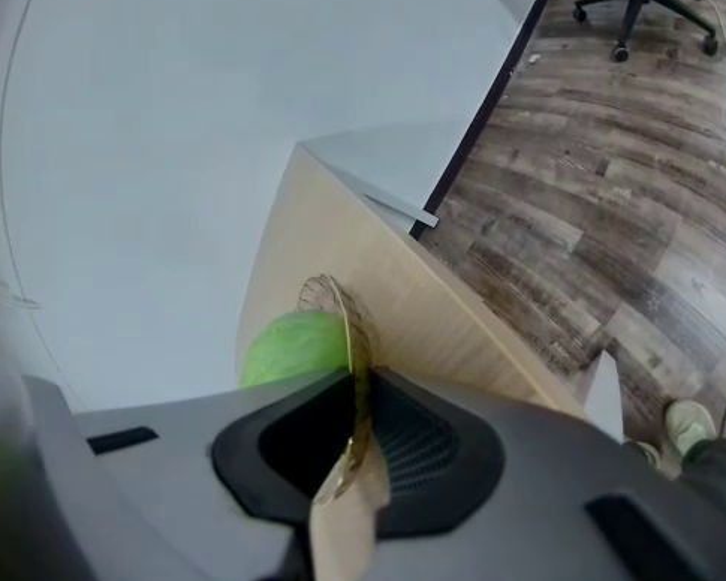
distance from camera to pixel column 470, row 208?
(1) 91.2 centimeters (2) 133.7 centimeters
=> 1
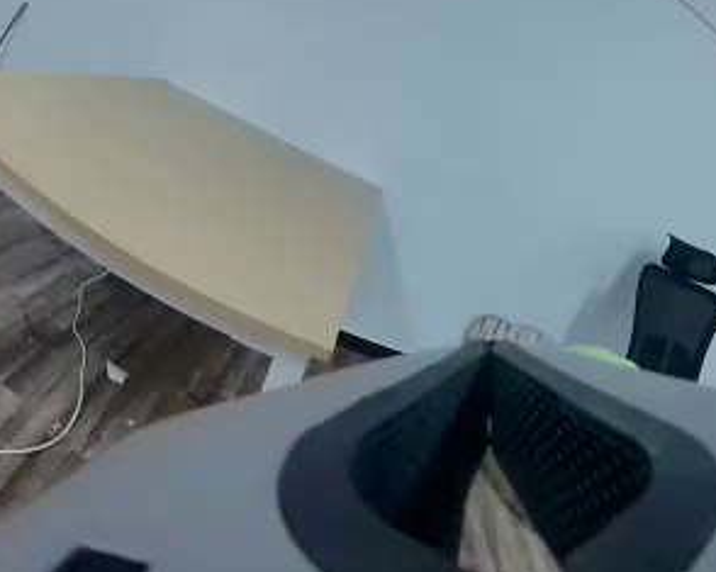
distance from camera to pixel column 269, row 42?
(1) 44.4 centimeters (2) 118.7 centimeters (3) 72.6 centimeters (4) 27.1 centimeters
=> 2
